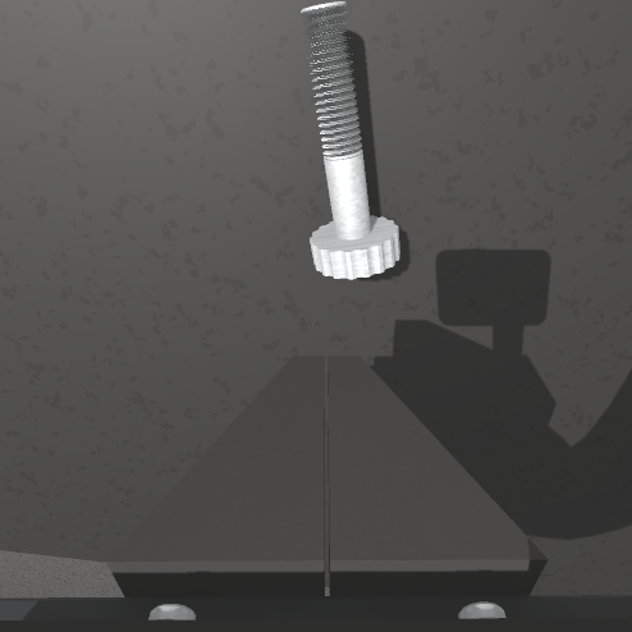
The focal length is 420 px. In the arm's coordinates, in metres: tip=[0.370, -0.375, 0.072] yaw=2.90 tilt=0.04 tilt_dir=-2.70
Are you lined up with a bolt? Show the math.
Bolt: at (344, 161)
Where the gripper would land: (317, 211)
Gap right in the picture ≈ 0.010 m
Gap up in the picture ≈ 0.028 m
Picture right, in the arm's axes = (cos(yaw), sin(yaw)) = (cos(2.90), sin(2.90)) = (-0.971, 0.239)
Picture up, in the arm's axes = (-sin(yaw), cos(yaw)) = (-0.239, -0.971)
Move = gap right × picture right + gap up × picture up = 0.010 × (-0.971, 0.239) + 0.028 × (-0.239, -0.971) = (-0.016, -0.025) m
New position = tip + move = (0.370, -0.375) + (-0.016, -0.025) = (0.354, -0.400) m
Length of the move = √((-0.016)² + (-0.025)²) = 0.030 m
Lined up (within 0.02 m)? 0.030 ≥ 0.02, so no
